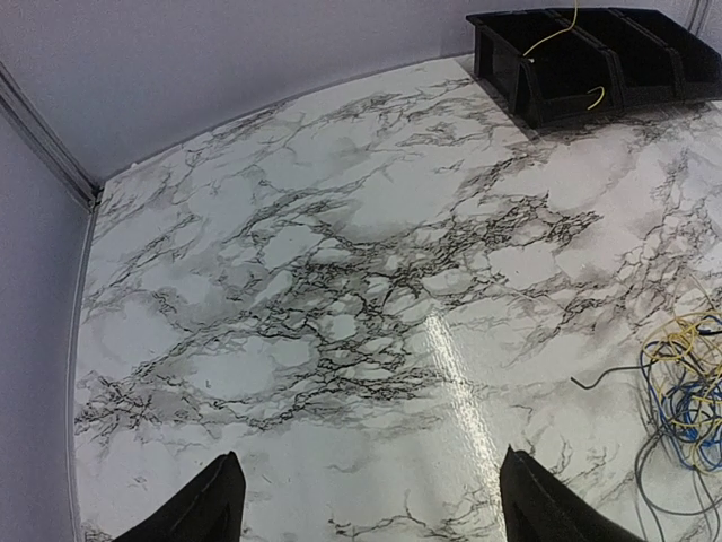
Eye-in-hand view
Looking through the camera, the marble table @ column 339, row 282 is about 31.4 centimetres away.
Looking through the camera, the spot at column 398, row 34 is about 45.3 centimetres away.
Looking through the camera, the spot at column 580, row 272 is about 28.3 centimetres away.
Looking through the camera, the spot at column 526, row 198 is about 32.8 centimetres away.
